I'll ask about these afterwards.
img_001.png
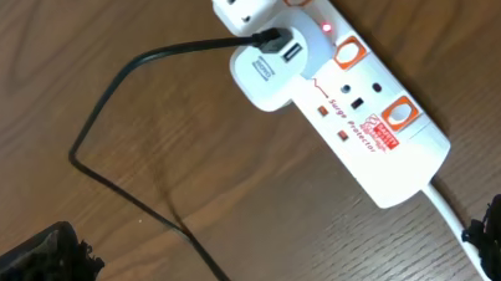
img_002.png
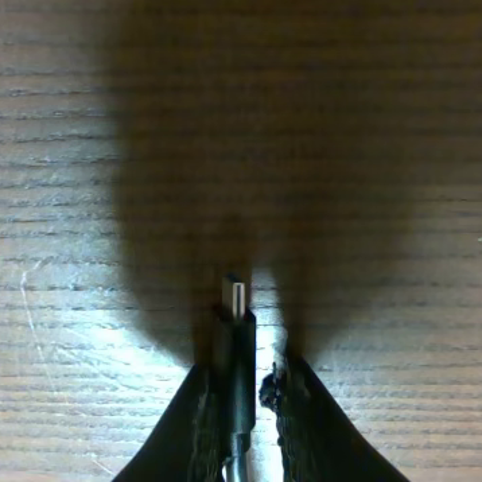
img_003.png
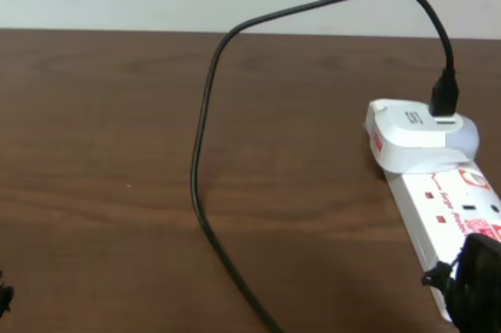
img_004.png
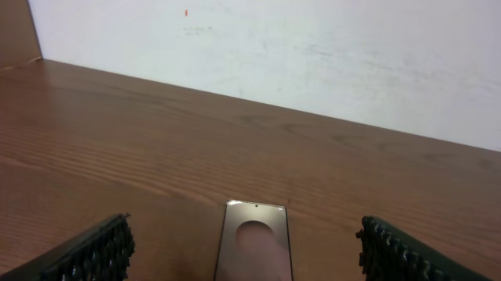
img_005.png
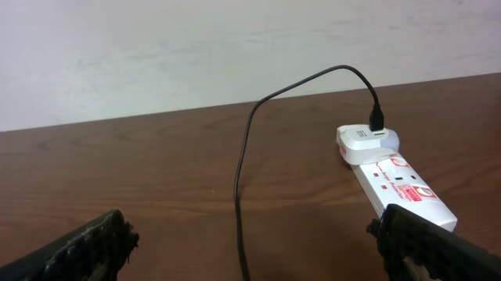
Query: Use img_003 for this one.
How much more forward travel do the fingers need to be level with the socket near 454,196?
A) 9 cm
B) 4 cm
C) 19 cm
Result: C
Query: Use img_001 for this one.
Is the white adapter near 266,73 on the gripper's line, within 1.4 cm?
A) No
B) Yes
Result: A
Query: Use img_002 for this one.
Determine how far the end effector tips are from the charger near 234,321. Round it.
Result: 2 cm
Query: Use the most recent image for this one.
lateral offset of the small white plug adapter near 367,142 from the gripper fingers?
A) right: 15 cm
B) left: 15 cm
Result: A
